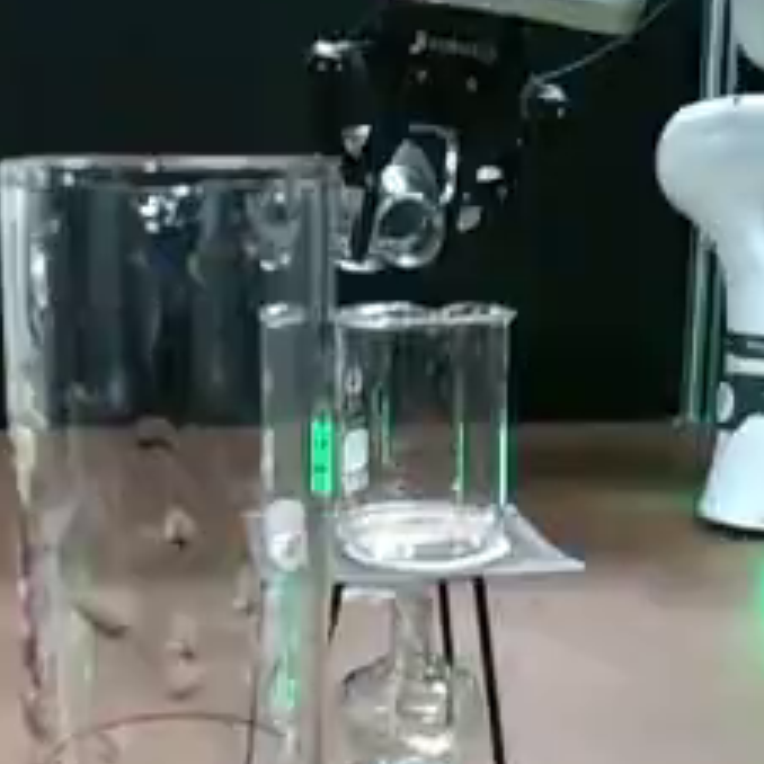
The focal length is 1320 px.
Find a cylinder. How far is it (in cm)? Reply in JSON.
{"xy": [167, 278], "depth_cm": 10.9}
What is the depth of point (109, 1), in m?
1.738
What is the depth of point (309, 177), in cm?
11.0
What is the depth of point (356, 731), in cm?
70.7
